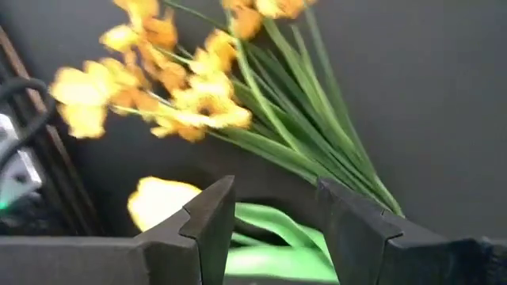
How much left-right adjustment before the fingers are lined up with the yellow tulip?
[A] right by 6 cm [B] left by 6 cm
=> [B]
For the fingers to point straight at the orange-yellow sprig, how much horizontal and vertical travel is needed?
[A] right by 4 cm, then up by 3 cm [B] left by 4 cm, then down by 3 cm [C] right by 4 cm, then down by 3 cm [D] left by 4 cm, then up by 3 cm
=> [D]
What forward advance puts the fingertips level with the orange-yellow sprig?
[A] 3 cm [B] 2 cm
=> [A]
